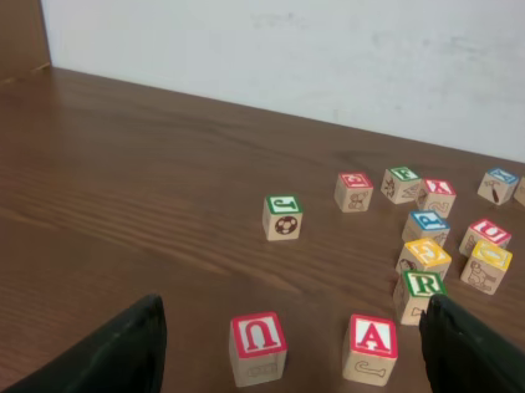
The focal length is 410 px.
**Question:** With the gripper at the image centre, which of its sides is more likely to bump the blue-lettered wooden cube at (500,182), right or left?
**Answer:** right

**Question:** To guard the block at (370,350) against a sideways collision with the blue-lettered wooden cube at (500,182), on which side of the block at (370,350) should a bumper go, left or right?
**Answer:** right

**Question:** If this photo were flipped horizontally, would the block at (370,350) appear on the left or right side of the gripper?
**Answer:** left

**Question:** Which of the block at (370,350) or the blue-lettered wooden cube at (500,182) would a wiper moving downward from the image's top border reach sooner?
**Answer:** the blue-lettered wooden cube

